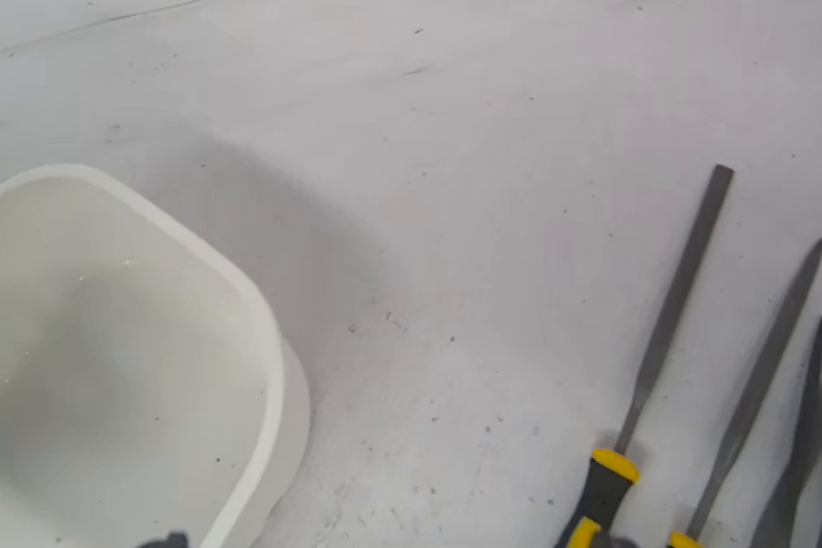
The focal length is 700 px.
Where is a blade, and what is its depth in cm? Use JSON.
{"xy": [808, 268], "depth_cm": 26.8}
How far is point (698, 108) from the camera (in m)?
0.306
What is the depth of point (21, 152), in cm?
38.3
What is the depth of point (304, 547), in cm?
26.8
